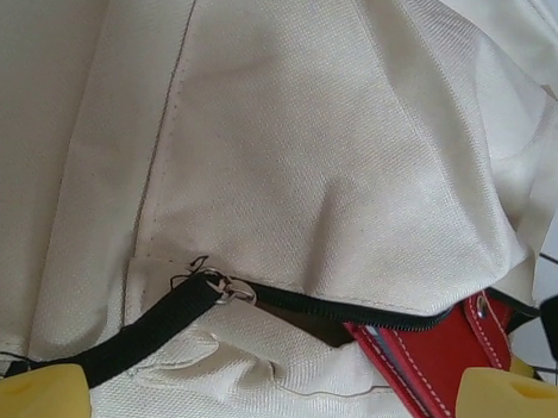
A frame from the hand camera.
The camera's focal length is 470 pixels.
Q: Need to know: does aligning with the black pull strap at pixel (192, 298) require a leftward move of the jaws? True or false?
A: True
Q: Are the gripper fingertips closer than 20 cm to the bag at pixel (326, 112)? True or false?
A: True
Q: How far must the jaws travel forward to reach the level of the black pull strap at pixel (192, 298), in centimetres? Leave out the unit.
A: 3.1
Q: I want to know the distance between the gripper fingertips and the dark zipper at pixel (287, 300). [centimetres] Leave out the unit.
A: 5.0
